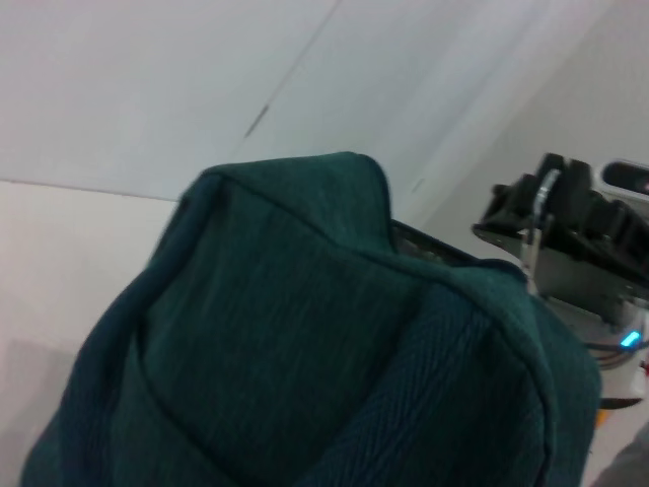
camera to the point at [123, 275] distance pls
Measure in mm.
The depth is 512 millimeters.
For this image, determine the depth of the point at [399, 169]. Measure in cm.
Looks like 125.1 centimeters.
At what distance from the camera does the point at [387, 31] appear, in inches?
I'd estimate 31.9 inches.
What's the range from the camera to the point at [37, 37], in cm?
Roughly 43.7 centimeters.
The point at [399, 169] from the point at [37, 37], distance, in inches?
35.1 inches
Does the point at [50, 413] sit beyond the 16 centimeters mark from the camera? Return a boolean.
True
